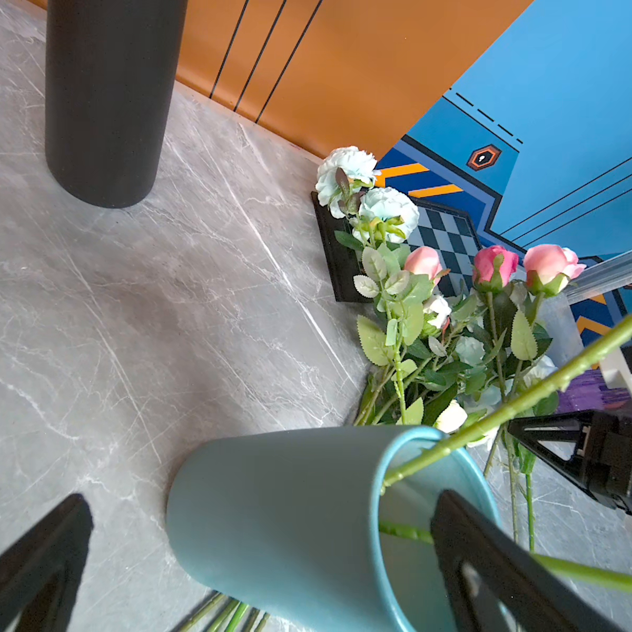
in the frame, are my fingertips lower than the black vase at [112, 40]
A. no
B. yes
B

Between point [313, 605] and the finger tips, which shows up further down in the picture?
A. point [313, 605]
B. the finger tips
A

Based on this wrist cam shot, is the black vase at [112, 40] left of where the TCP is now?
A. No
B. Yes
B

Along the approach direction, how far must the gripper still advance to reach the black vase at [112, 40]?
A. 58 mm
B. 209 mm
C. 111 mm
B

